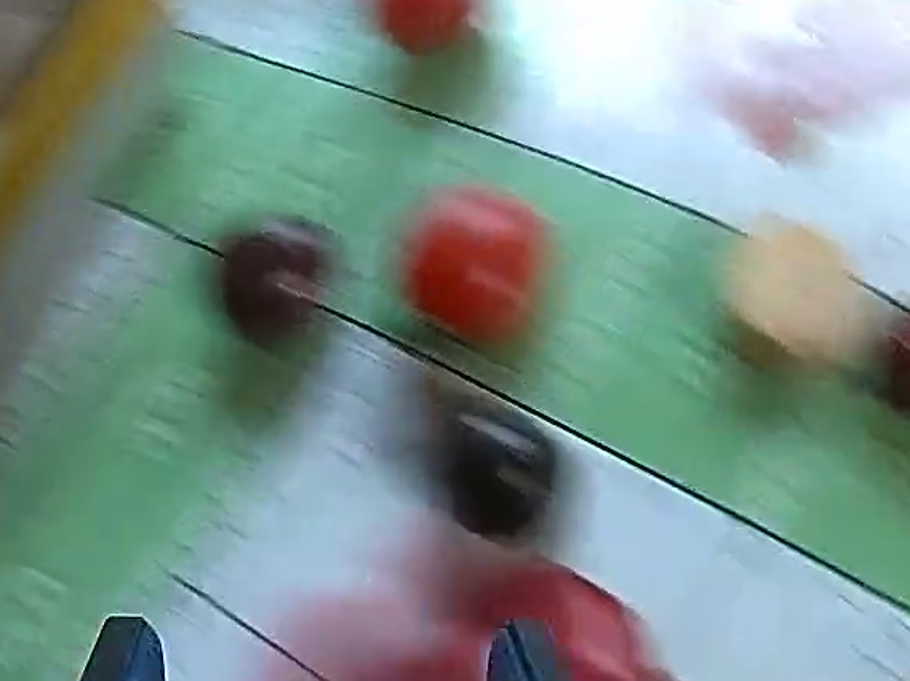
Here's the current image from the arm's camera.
Horizontally in the camera view, the space between the red tomato at (474, 261) and the dark round fruit at (279, 277) lies on which side of the red tomato at (474, 261), right or left?
(a) right
(b) left
(b)
The dark round fruit at (279, 277) sits toward which compass direction, east or west, if this photo was taken with the camera level and looking north?
(a) west
(b) east
(a)
